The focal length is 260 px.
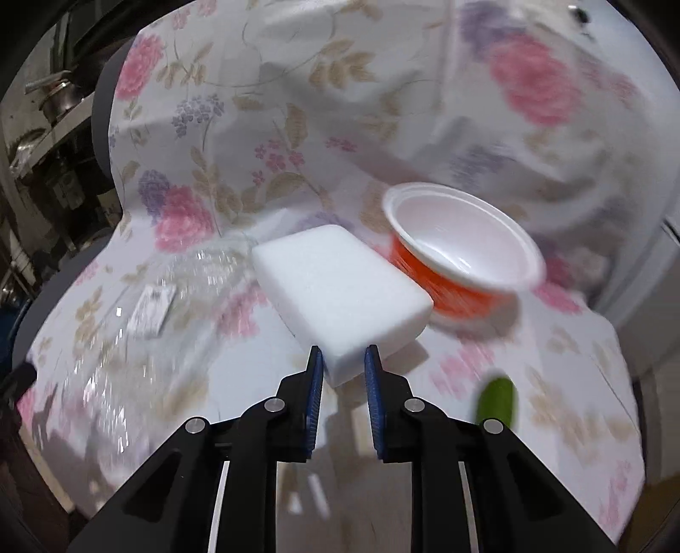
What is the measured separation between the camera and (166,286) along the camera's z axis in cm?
23.9

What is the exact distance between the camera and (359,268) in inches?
6.50

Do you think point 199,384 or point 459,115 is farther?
point 459,115

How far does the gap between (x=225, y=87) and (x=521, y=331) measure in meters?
0.392

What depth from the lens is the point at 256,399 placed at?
159 mm

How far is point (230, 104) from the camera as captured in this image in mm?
202

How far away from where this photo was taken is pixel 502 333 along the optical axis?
216mm

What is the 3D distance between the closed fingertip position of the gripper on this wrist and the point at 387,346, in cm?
2.7

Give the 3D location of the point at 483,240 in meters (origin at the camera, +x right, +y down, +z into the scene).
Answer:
(0.140, -0.049, 0.230)

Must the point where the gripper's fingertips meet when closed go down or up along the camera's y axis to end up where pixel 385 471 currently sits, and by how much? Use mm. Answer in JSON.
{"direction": "down", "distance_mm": 76}

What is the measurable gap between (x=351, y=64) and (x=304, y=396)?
25.9 centimetres

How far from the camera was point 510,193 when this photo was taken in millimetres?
223

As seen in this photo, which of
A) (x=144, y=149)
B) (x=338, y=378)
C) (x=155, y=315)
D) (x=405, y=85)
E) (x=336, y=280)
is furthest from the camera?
(x=144, y=149)

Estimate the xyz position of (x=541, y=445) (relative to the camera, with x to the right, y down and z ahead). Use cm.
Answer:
(15.7, 12.3, 13.4)

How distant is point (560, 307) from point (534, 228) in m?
0.102

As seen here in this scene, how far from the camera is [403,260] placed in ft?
0.639

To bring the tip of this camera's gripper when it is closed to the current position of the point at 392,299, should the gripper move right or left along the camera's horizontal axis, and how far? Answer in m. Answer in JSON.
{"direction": "right", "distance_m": 0.028}

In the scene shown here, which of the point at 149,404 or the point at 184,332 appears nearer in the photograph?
the point at 149,404

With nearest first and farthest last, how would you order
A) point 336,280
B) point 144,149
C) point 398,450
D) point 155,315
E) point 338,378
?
point 398,450, point 338,378, point 336,280, point 155,315, point 144,149

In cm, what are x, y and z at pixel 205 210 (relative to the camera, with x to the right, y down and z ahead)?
(-17.5, -10.1, 29.0)

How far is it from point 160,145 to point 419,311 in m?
0.346

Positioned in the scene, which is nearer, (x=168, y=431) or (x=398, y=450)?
(x=398, y=450)

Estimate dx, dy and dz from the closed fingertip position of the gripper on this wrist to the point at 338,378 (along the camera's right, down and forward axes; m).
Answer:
(-0.003, 0.008, -0.001)

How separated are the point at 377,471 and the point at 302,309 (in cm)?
11.1

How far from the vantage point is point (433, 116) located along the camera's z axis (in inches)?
7.67

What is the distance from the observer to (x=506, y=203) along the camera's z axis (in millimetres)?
232

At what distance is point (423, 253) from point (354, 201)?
14.0 cm
